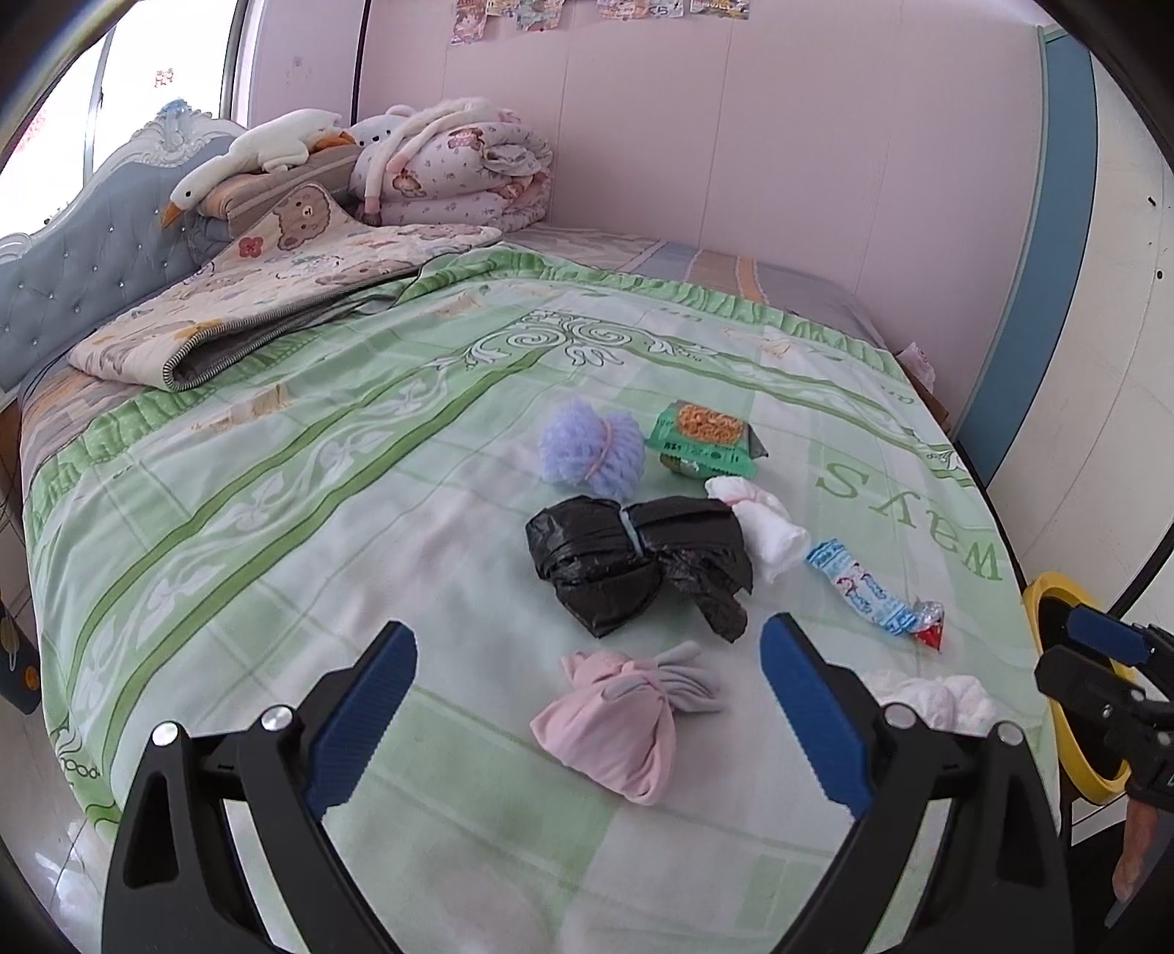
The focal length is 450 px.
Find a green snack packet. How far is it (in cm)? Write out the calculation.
Position in the image: (698, 442)
Edge pixels: (653, 427), (753, 460)
Size in pixels = √((753 − 653)² + (460 − 427)²) = 105 px
Real size ≈ 7.3 cm
Distance = focal length × real size / size in pixels = 450 × 7.3 / 105 = 31.3 cm
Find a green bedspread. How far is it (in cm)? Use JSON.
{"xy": [226, 538], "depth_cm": 21.9}
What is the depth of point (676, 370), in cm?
47.7
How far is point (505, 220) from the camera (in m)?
1.25
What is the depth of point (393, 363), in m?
0.44
